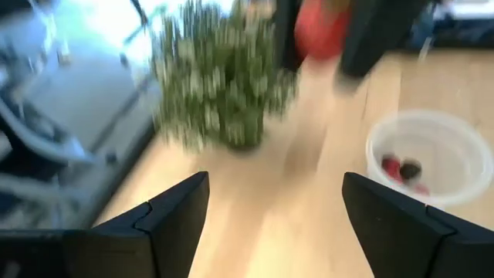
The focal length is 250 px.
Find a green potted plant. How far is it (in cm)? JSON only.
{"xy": [224, 83], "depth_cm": 23.1}
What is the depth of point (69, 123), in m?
1.894
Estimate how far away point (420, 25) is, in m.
0.430
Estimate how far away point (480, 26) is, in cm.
41.2
